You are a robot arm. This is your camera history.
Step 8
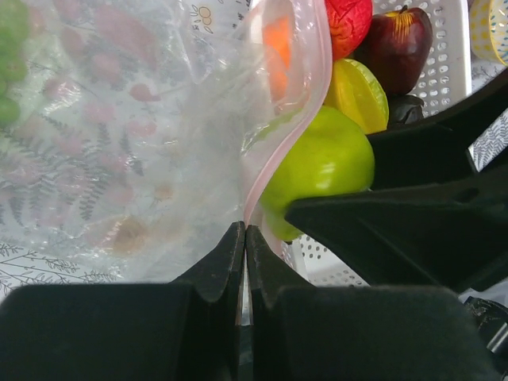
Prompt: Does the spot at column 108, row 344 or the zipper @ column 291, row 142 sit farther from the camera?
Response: The zipper @ column 291, row 142

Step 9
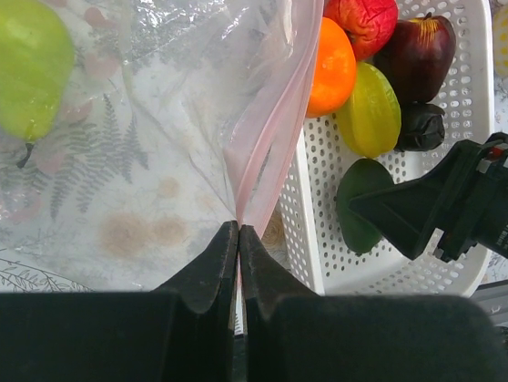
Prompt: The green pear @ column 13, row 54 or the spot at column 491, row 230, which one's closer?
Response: The green pear @ column 13, row 54

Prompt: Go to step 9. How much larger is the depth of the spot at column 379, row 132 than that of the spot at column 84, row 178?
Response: Approximately 69 mm

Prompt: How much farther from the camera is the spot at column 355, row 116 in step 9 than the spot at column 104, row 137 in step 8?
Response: 61 mm

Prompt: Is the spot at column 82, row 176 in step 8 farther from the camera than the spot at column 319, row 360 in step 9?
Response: Yes

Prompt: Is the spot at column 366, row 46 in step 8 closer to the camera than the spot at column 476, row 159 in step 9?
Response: No

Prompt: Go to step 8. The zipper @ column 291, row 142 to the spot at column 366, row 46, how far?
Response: Approximately 229 mm

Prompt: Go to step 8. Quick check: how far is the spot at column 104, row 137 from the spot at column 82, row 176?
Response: Approximately 41 mm

